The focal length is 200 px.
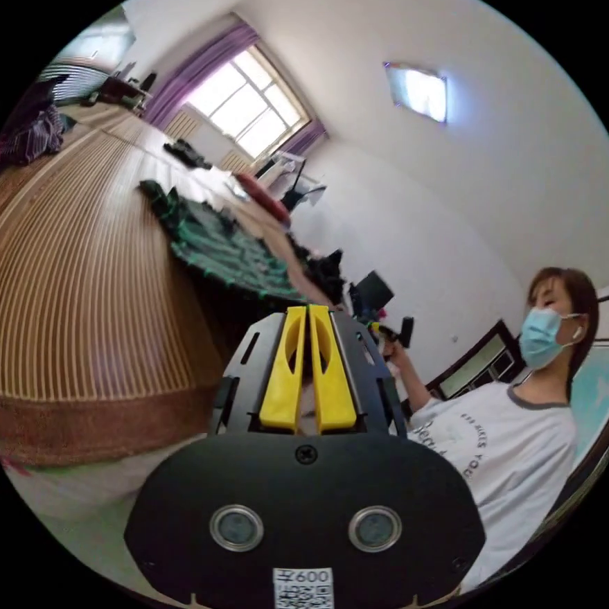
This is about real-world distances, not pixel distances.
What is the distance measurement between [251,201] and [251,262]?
130.6 cm

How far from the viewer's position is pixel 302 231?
475.7 cm

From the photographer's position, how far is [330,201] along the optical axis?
4545 millimetres

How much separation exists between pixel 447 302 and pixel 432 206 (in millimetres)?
2092

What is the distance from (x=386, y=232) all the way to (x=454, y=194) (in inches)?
69.63

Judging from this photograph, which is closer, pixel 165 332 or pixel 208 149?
pixel 165 332

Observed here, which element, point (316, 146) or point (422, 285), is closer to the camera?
point (422, 285)

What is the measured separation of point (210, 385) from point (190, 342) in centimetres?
9.7

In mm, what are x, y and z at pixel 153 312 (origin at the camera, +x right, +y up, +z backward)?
(-297, -14, -320)

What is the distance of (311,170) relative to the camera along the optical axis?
4.959 metres

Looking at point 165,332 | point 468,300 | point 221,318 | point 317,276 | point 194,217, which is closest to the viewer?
point 165,332

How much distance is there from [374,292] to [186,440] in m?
3.225

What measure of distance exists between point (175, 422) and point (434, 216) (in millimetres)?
4818

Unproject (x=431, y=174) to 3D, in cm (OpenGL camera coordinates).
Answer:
(276.0, 282.1, -319.2)

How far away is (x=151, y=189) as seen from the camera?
512 millimetres

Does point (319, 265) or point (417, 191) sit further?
point (417, 191)

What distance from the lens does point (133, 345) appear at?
0.244m

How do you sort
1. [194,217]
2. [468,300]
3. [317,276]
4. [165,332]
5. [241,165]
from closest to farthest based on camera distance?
[165,332] < [194,217] < [317,276] < [468,300] < [241,165]

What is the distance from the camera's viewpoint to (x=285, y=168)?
3.826 meters

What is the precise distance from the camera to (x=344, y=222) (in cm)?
431.6

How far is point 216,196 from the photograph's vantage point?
3.759 ft

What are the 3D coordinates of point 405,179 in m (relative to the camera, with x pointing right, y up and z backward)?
(2.382, 2.951, -3.751)

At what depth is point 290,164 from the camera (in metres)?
3.654
